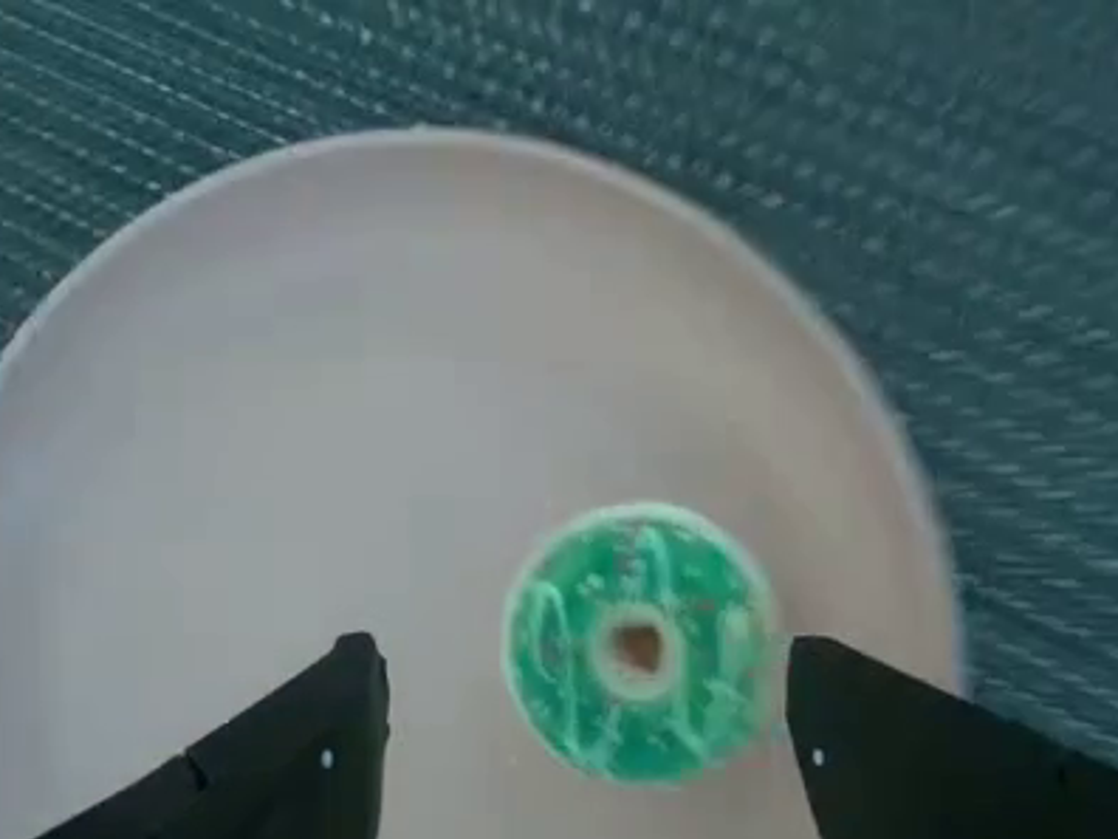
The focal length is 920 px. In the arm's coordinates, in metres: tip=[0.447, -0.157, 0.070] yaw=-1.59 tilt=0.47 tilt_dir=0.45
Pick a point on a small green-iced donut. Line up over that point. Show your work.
Small green-iced donut: pixel (639, 642)
Where the gripper would land: (629, 637)
Error right in the picture ≈ 0.002 m
Error up in the picture ≈ -0.001 m
Picture right, in the arm's axes = (cos(yaw), sin(yaw)) = (cos(-1.59), sin(-1.59)) = (-0.019, -1.000)
Picture up, in the arm's axes = (-sin(yaw), cos(yaw)) = (1.000, -0.019)
Move = error right × picture right + error up × picture up = 0.002 × (-0.019, -1.000) + (-0.001) × (1.000, -0.019) = (-0.001, -0.002) m
New position = tip + move = (0.447, -0.157) + (-0.001, -0.002) = (0.446, -0.159) m
Length of the move = √((-0.001)² + (-0.002)²) = 0.002 m
Lined up before the move (within 0.02 m)? 0.002 < 0.02, so yes
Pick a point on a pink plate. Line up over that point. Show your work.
Pink plate: pixel (306, 425)
Where the gripper would land: (629, 637)
Error right in the picture ≈ -0.068 m
Error up in the picture ≈ 0.042 m
Picture right, in the arm's axes = (cos(yaw), sin(yaw)) = (cos(-1.59), sin(-1.59)) = (-0.019, -1.000)
Picture up, in the arm's axes = (-sin(yaw), cos(yaw)) = (1.000, -0.019)
Move = error right × picture right + error up × picture up = -0.068 × (-0.019, -1.000) + 0.042 × (1.000, -0.019) = (0.043, 0.067) m
New position = tip + move = (0.447, -0.157) + (0.043, 0.067) = (0.490, -0.090) m
Length of the move = √(0.043² + 0.067²) = 0.080 m
Lined up before the move (within 0.02 m)? 0.080 ≥ 0.02, so no
